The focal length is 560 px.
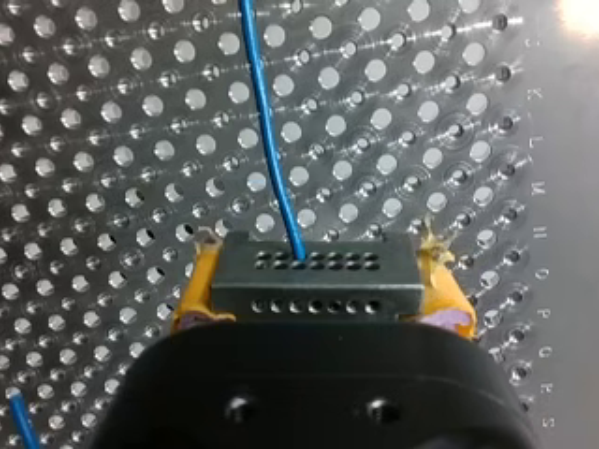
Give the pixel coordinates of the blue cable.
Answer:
(266, 141)

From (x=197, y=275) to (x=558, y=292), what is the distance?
0.19 m

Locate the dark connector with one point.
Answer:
(313,275)

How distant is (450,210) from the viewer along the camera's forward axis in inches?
9.83

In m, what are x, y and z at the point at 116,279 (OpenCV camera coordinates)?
(-0.092, 0.028, 0.286)

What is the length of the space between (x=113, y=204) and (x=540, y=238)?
199 millimetres

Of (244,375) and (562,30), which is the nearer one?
(244,375)

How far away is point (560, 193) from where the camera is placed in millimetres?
241

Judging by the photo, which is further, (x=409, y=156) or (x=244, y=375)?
(x=409, y=156)

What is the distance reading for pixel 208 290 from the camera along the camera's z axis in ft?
0.40

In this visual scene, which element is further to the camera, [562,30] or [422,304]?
[562,30]

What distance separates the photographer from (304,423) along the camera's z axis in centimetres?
7.0

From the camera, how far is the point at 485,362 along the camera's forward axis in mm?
83

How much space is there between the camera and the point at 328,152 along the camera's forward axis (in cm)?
25.0

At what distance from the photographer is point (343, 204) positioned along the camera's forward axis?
0.26m

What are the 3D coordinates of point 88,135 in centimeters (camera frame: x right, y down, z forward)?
(-9.7, -4.1, 26.3)

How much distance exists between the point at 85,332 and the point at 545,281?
9.06 inches

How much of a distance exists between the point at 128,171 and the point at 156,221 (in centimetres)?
2.7

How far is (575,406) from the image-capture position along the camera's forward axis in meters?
0.27
